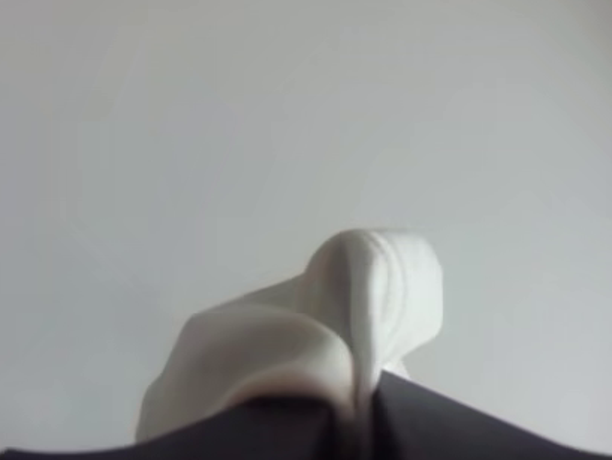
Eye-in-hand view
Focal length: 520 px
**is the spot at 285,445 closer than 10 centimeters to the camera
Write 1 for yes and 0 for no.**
1

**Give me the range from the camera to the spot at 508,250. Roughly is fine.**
~67 centimeters.

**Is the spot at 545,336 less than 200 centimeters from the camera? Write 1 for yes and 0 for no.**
1

